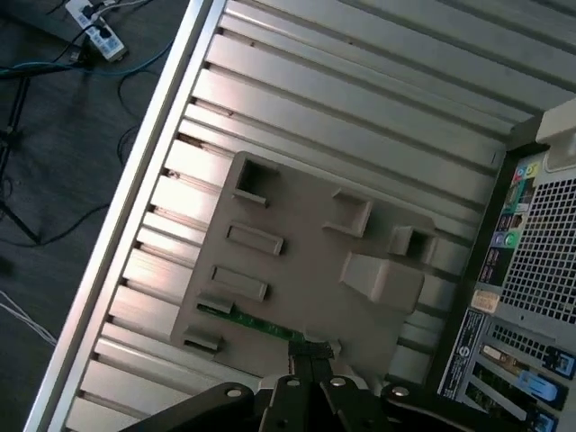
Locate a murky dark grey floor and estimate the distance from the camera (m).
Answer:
(53,161), 1.175 m

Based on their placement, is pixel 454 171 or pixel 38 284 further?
pixel 38 284

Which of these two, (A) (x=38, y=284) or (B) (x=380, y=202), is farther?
(A) (x=38, y=284)

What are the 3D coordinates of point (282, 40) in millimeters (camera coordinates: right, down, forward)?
(-5, -189, 372)

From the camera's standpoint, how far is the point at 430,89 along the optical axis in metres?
0.37

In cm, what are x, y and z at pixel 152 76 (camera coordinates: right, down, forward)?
(-45.3, -48.9, 119.8)

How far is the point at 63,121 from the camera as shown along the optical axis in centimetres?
118.0

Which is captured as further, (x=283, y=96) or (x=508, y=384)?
(x=283, y=96)

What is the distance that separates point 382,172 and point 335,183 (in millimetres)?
53

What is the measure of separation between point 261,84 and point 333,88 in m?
0.07

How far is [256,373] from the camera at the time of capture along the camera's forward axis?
356 millimetres

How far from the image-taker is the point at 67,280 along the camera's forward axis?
3.816 feet

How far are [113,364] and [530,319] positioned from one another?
379 millimetres

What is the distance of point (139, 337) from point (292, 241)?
18.3 cm

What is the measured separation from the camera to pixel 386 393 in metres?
0.11

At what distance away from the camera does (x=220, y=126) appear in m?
0.37

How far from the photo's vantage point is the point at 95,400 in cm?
35.8

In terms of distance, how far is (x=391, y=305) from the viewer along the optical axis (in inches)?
8.72
